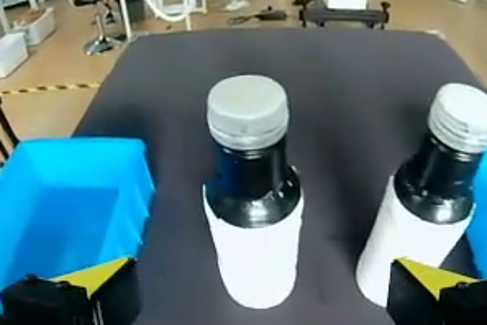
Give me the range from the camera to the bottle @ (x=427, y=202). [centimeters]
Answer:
19.3
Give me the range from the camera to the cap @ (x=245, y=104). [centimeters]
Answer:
16.0
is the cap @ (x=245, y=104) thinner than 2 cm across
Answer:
No
